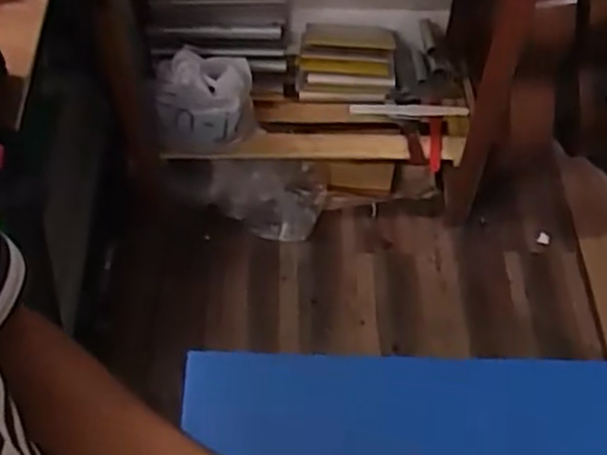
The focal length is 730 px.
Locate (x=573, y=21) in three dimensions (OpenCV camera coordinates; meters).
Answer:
(0.528, -0.403, 1.429)

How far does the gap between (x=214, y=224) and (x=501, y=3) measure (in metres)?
0.853

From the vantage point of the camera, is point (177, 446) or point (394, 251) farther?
point (394, 251)

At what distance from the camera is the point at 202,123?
158.0 cm

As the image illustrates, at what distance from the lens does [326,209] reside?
6.420 feet

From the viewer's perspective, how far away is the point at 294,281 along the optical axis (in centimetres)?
183.8

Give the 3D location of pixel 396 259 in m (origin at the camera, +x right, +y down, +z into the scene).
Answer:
(0.236, 0.080, 1.845)

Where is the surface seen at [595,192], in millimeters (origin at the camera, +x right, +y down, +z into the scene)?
(810, -98, 2018)

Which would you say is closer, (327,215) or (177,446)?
(177,446)

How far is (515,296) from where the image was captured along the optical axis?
189.4 cm

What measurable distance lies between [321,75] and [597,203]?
87.8cm

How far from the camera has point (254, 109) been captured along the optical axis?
174.8cm

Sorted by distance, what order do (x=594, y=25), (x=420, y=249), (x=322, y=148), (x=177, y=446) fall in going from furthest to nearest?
(x=420, y=249) → (x=322, y=148) → (x=594, y=25) → (x=177, y=446)

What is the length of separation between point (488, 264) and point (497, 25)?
75.1cm

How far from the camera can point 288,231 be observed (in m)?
1.875

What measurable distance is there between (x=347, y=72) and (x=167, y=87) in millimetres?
423

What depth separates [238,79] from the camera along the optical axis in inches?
61.23

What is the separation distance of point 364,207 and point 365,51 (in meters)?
0.448

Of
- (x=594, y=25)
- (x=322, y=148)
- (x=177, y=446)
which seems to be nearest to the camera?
(x=177, y=446)

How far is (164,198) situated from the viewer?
6.091ft

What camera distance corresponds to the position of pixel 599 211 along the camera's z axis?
2014mm

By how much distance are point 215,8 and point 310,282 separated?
69.3 centimetres

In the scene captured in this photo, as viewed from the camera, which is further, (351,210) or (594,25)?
(351,210)
